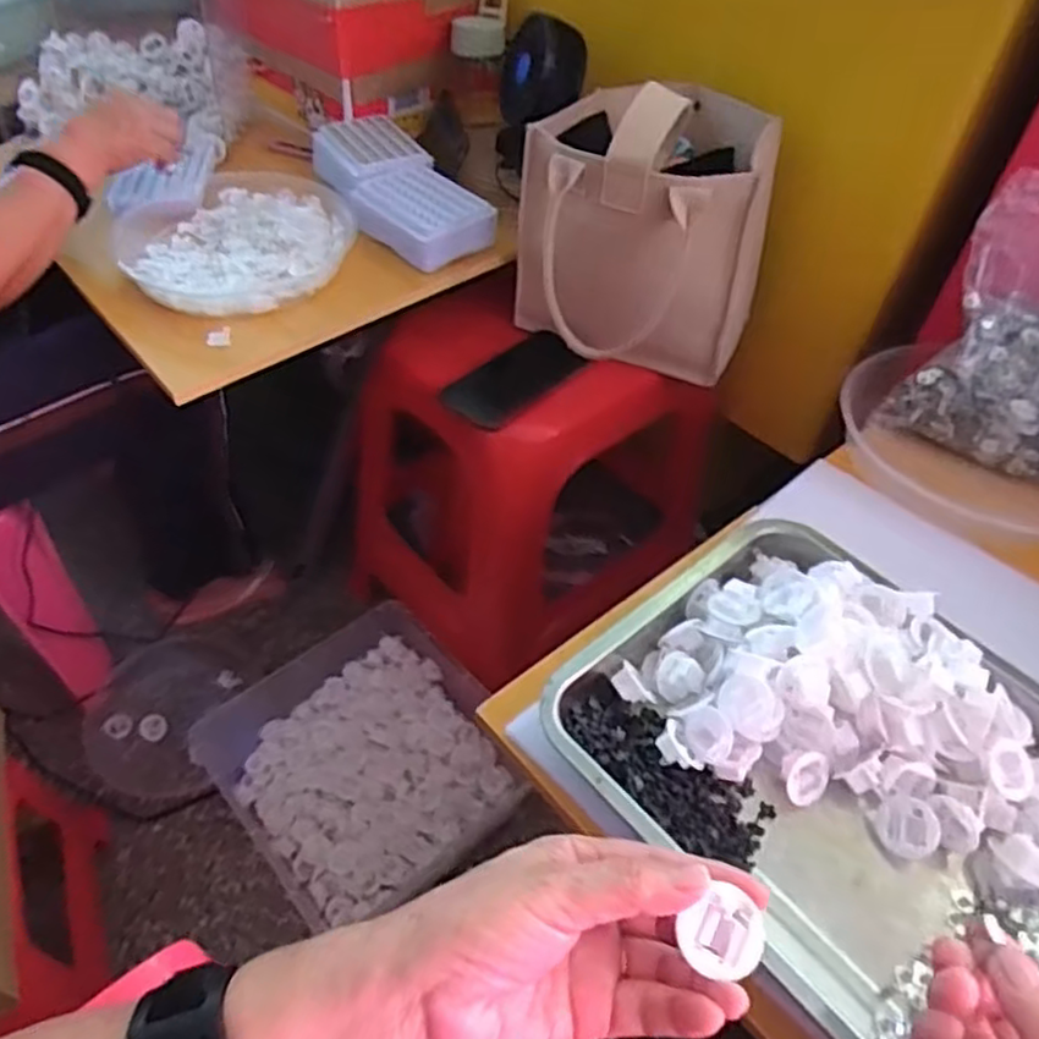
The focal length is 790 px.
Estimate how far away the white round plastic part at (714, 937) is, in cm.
31.7
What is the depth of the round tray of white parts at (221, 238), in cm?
89.9
